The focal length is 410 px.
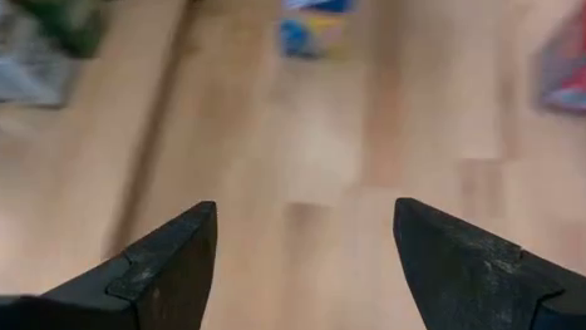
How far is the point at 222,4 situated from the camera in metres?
0.406

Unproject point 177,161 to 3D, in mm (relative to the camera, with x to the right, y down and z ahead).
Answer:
(-101, -3, 347)

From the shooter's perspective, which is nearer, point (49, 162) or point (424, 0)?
point (49, 162)

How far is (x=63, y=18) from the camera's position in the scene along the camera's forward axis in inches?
11.36

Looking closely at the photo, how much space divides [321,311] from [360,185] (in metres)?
0.101

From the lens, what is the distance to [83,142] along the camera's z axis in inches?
12.11

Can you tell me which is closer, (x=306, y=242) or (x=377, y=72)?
(x=306, y=242)

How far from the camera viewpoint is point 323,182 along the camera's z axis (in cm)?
33.6

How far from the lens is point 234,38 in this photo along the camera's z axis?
390mm

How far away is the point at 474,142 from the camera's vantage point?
0.341 meters

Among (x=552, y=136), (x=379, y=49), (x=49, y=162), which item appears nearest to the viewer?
(x=49, y=162)

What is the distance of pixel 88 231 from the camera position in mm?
283

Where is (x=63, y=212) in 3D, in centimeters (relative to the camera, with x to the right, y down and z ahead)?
(-16.9, 3.5, 28.8)

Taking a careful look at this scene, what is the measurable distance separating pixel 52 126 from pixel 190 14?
177 millimetres

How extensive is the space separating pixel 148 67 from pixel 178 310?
295 mm

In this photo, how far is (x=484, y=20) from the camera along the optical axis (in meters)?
0.383

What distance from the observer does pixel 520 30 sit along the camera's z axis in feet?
1.237

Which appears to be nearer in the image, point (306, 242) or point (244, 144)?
point (306, 242)

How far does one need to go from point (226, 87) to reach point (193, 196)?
0.349 feet

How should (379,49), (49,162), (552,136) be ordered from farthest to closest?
(379,49)
(552,136)
(49,162)

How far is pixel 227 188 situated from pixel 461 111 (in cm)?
20.7

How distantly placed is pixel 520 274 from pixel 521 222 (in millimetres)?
286

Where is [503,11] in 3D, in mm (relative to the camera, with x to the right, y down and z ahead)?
(196, -143, 385)
